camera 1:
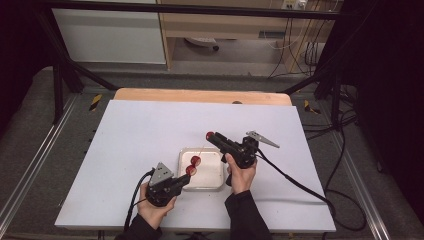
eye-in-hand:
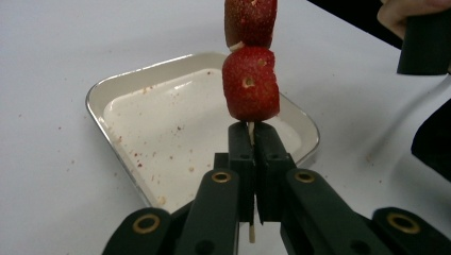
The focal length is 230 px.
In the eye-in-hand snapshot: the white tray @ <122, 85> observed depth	0.200 metres.
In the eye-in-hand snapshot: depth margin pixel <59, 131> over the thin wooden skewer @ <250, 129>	0.083 metres.
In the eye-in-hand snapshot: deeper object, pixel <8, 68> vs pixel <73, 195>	Pixel <8, 68>.
